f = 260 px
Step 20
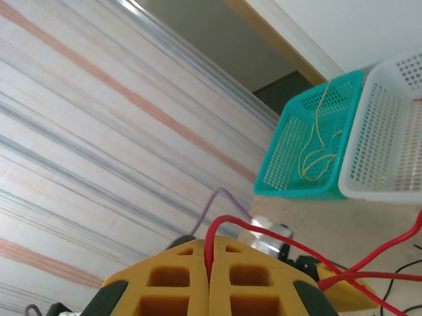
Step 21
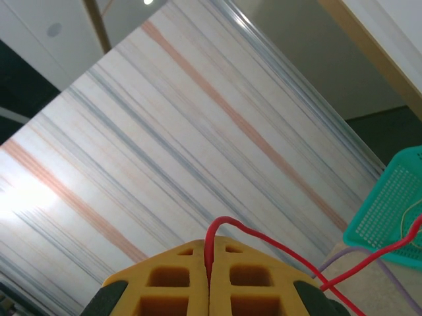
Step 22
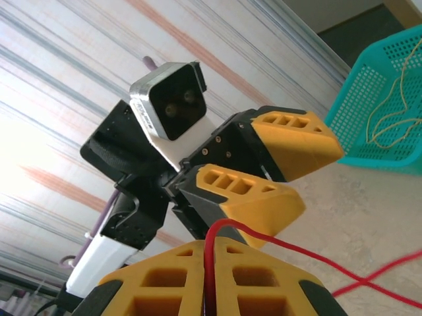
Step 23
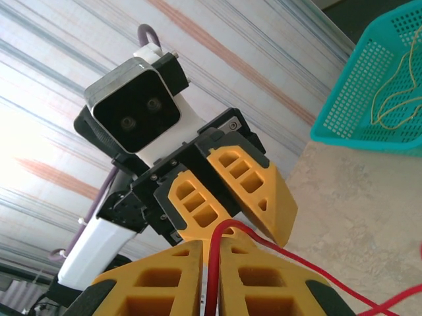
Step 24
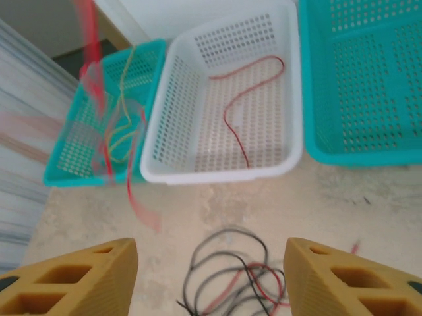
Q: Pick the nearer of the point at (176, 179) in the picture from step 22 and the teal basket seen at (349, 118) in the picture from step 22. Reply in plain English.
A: The point at (176, 179) in the picture from step 22, it seems.
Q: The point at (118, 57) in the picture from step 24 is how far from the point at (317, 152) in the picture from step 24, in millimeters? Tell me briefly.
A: roughly 551 millimeters
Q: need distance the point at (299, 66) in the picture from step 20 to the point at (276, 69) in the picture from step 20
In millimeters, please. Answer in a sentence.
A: I'd say 2366 millimeters.
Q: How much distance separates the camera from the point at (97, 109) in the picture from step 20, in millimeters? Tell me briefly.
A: Somewhere near 768 millimeters.
